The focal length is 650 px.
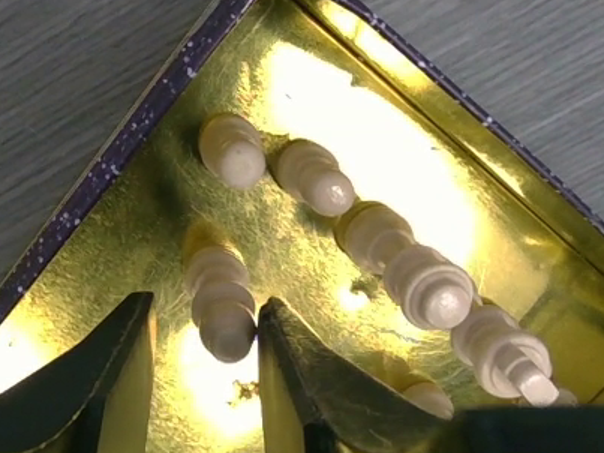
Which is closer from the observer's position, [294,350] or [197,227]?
[294,350]

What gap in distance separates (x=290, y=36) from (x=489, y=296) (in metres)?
0.098

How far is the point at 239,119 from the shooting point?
159mm

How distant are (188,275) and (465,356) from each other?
7.0cm

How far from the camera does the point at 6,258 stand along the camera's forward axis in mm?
168

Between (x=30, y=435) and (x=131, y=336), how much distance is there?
43mm

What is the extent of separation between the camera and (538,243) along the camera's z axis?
0.658ft

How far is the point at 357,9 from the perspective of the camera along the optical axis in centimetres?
11.7

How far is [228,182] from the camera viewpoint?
146 millimetres

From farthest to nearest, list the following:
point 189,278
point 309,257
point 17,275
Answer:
point 309,257 > point 189,278 > point 17,275

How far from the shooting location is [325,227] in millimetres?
183

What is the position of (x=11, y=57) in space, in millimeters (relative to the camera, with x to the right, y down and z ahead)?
(-72, -42, 153)

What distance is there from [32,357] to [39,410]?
0.358ft

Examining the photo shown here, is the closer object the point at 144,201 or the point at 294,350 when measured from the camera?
the point at 294,350

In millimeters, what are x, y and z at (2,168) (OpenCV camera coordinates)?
(-78, -15, 161)

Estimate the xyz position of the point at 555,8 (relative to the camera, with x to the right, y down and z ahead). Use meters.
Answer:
(0.066, -0.058, 0.181)

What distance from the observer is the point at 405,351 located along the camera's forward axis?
0.201 m

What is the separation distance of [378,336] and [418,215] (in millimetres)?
38

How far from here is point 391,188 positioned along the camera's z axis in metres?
0.184

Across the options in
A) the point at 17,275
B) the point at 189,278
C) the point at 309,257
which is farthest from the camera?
the point at 309,257

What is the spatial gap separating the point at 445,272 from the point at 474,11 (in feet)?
0.248

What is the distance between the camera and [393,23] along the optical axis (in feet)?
0.566
